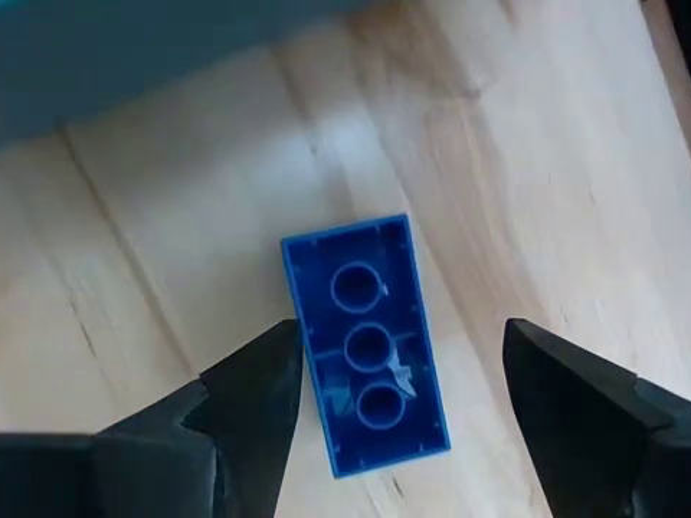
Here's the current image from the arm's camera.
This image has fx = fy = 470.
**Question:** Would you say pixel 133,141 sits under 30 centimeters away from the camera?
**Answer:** Yes.

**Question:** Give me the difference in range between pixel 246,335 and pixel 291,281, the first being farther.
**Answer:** 2.2 centimeters.

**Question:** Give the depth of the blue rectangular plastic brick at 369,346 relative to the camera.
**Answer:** 12.0 centimeters.

